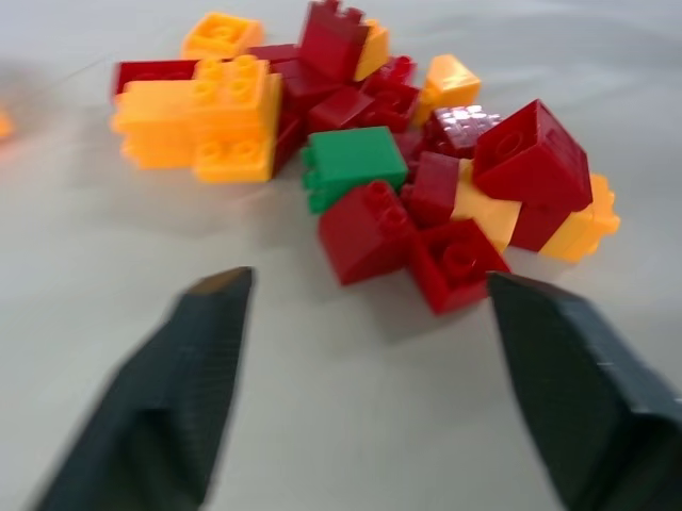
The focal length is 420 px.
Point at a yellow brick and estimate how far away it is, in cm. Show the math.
Position in the image: (579, 236)
Endpoints: (565, 260), (611, 192)
Size in pixels = √((611 − 565)² + (260 − 192)²) = 82 px
Physical size ≈ 3.5 cm
Distance from the camera = focal length × physical size / size in pixels = 420 × 3.5 / 82 = 17.9 cm
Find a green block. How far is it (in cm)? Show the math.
Position in the image: (344, 160)
Endpoints: (304, 177), (396, 148)
Size in pixels = √((396 − 304)² + (177 − 148)²) = 96 px
Physical size ≈ 4.2 cm
Distance from the camera = focal length × physical size / size in pixels = 420 × 4.2 / 96 = 18.4 cm
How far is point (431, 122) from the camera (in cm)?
21.1
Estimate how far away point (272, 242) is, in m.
0.188
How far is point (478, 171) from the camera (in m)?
0.172
